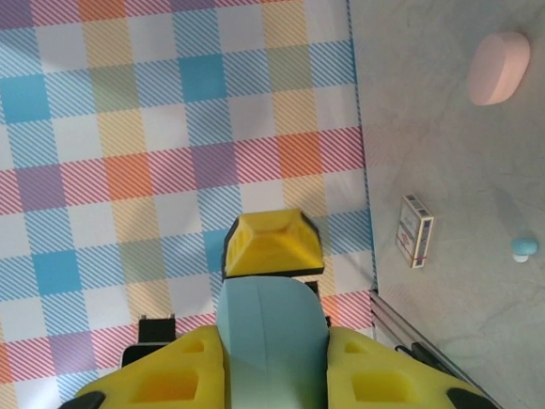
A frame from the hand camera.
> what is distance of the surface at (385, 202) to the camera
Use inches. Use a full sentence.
As far as I can tell, the surface at (385, 202) is 25.2in from the camera.
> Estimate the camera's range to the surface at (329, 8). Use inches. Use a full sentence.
Looking through the camera, the surface at (329, 8) is about 29.4in away.
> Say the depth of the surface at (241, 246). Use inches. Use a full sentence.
Seen from the camera, the surface at (241, 246) lies at a depth of 7.3in.
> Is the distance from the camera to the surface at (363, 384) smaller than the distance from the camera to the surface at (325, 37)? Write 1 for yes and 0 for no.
1
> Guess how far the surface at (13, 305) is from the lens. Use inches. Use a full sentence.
The camera is separated from the surface at (13, 305) by 29.3in.
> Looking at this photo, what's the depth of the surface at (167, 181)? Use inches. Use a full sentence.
From where the picture was taken, the surface at (167, 181) is about 29.4in away.
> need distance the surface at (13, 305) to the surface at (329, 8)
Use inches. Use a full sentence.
A string stretched from the surface at (13, 305) to the surface at (329, 8) would measure 34.8in.
